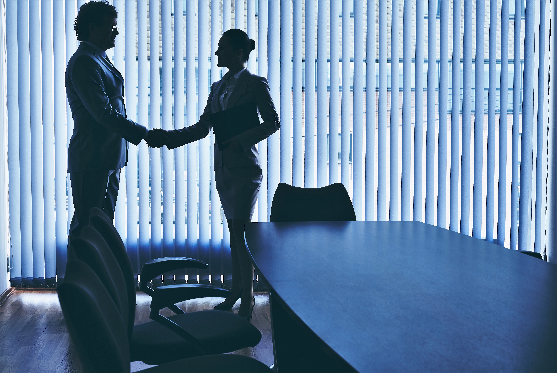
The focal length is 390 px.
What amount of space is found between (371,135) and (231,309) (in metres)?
1.77

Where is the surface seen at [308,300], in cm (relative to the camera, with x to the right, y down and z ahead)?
(7, 26, 89)

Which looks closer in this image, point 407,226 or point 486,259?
point 486,259

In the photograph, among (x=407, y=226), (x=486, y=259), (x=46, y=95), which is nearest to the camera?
(x=486, y=259)

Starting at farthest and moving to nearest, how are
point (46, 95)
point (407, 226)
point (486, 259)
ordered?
point (46, 95)
point (407, 226)
point (486, 259)

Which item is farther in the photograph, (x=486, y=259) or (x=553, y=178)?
(x=553, y=178)

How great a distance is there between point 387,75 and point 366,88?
0.23 m

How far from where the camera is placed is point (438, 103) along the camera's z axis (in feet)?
10.9

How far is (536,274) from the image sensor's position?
43.3 inches

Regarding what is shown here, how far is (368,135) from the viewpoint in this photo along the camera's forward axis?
3.27m

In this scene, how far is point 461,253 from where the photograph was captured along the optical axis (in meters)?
1.33

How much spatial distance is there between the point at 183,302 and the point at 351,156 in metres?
1.79

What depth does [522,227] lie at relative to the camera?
3.39 metres

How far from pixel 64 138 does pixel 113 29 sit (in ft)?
3.72

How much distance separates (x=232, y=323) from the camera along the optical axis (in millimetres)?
1460

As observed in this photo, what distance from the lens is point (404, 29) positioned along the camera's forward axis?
3.24 m

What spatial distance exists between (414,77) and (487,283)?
2613 mm

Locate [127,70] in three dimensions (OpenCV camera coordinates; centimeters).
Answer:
(-119, -91, 311)

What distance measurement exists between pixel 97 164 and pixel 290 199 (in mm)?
1116

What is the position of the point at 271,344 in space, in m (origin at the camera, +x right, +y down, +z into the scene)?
(-0.04, 0.92, 2.29)

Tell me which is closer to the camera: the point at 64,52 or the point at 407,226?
the point at 407,226

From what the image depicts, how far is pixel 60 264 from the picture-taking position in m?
3.14

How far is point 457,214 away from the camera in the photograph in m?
3.36
